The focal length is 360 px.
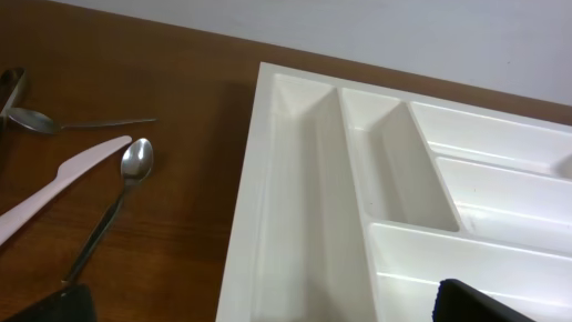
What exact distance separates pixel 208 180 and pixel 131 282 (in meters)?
0.116

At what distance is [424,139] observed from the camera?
0.369 metres

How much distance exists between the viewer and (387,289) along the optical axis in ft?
0.913

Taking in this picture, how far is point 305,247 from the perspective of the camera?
29.3cm

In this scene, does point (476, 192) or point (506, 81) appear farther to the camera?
point (506, 81)

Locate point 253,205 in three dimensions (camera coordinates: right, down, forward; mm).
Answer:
(-22, 30, 241)

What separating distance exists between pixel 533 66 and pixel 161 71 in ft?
1.976

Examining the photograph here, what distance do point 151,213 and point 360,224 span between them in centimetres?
16.3

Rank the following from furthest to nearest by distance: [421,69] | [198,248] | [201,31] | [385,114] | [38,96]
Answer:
1. [421,69]
2. [201,31]
3. [385,114]
4. [38,96]
5. [198,248]

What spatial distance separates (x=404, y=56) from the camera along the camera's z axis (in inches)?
24.34

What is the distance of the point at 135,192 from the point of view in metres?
0.294

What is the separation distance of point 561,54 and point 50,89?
75.3cm

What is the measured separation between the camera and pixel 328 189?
0.331 metres

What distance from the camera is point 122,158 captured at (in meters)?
0.320

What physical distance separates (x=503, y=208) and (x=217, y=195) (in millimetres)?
298

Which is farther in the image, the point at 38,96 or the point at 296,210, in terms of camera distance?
the point at 38,96

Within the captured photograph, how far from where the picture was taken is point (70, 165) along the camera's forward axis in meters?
0.295

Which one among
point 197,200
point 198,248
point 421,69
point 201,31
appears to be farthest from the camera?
point 421,69

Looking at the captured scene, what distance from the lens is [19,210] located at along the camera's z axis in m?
0.250

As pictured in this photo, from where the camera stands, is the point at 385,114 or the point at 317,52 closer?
the point at 385,114

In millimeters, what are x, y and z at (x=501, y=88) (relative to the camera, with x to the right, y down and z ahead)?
(378, -127, 654)

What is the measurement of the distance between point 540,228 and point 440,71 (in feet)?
1.114

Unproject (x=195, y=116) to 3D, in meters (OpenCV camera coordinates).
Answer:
(-0.101, -0.050, 0.397)
